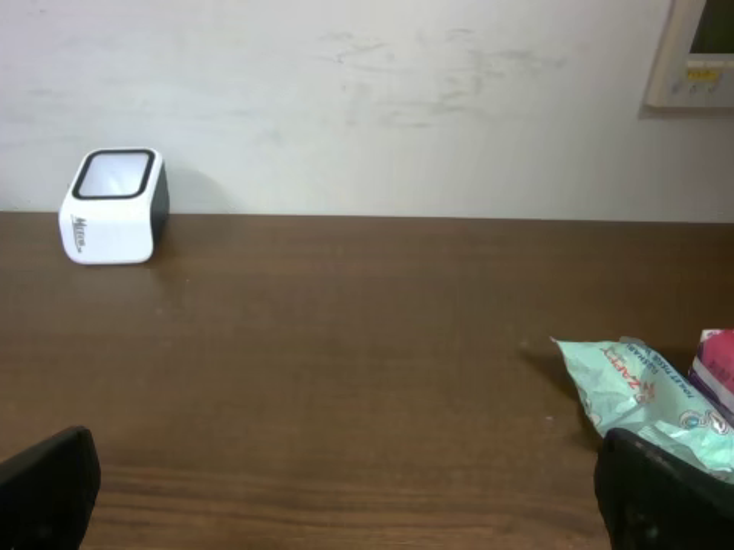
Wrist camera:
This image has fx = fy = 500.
Of pixel (190, 495) and pixel (367, 145), the lower depth value goes to pixel (190, 495).
Of pixel (490, 255) and pixel (661, 475), the lower depth value goes to pixel (661, 475).
Of pixel (490, 216) and pixel (584, 57), the lower depth value goes to pixel (584, 57).
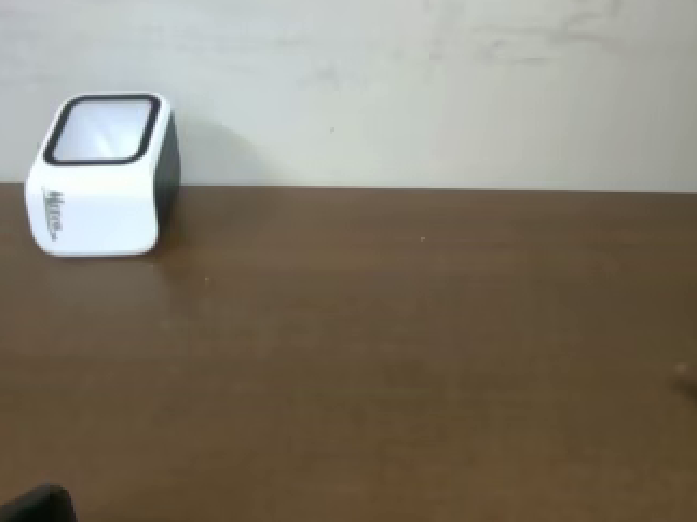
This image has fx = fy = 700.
Of pixel (693, 216) and pixel (693, 387), the lower depth value goes to pixel (693, 387).
Of pixel (104, 128) and pixel (637, 445), the lower depth value goes to pixel (637, 445).
Of pixel (296, 451) and pixel (383, 72), the lower depth value goes to pixel (296, 451).
